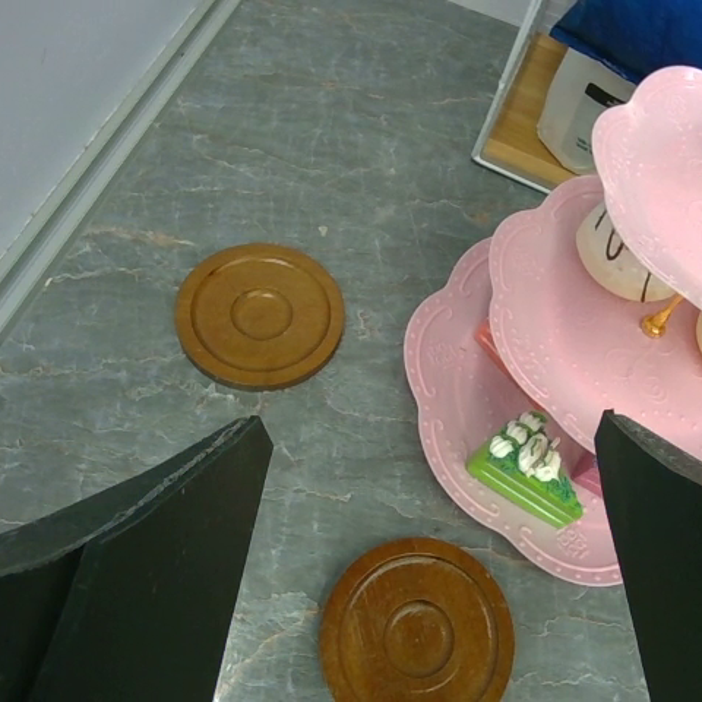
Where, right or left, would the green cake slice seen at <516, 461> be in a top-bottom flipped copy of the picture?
Right.

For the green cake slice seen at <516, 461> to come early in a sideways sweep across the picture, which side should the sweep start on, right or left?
Right.

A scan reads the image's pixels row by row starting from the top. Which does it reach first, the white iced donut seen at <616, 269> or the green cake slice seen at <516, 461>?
The white iced donut.

